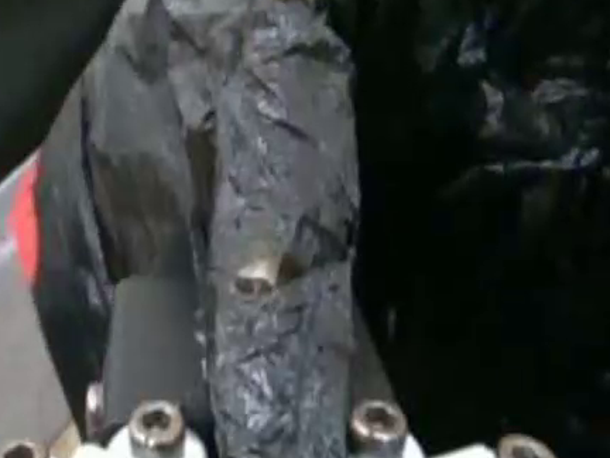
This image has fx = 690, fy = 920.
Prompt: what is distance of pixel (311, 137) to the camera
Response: 10.8 centimetres

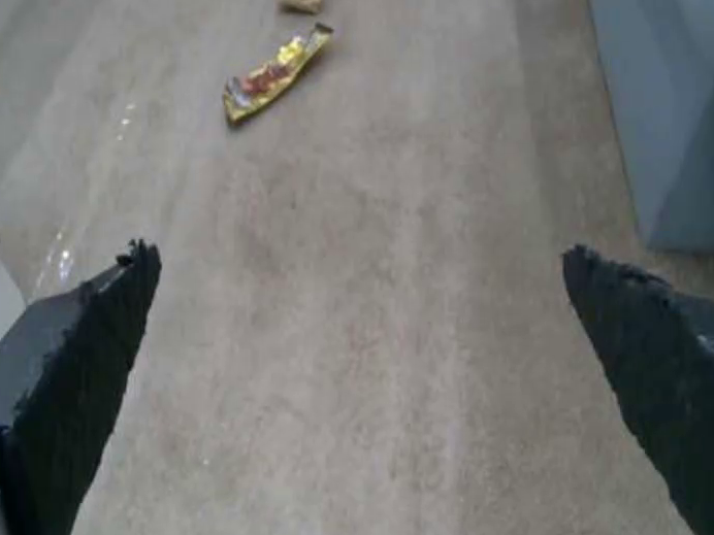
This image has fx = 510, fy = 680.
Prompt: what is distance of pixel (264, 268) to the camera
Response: 60.3 centimetres

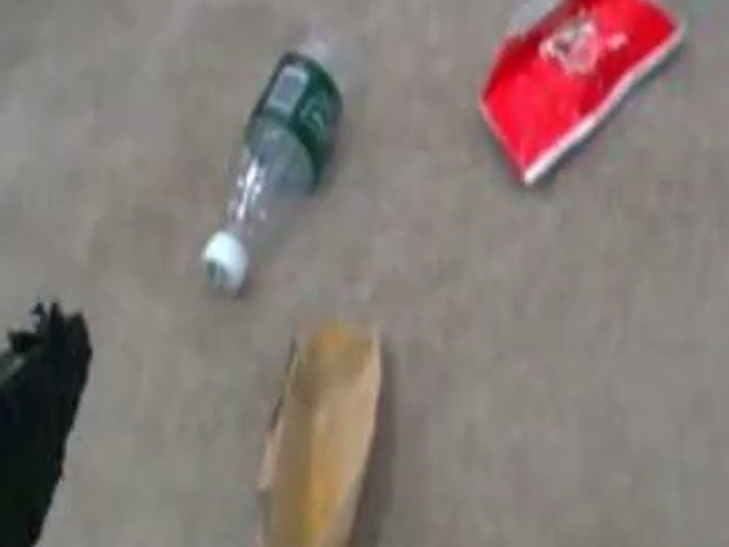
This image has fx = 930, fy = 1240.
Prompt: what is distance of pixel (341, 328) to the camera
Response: 57.6 centimetres

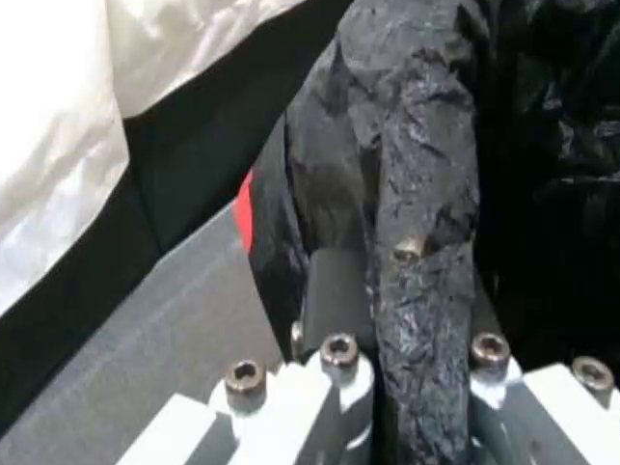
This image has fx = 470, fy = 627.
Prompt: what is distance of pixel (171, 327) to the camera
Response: 45.5 centimetres

